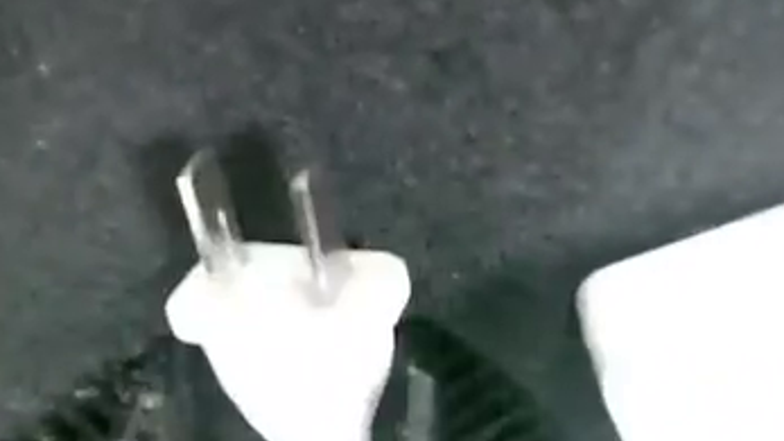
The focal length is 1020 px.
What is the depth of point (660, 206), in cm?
11.2
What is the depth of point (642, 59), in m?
0.10
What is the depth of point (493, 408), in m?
0.11
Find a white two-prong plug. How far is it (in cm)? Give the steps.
Location: (294, 320)
Endpoints: (176, 335), (389, 364)
Apparent size = sqrt((389 - 176)^2 + (364 - 335)^2) = 215 px
True size ≈ 2.5 cm
Depth = focal length * true size / apparent size = 1020 * 2.5 / 215 = 11.9 cm
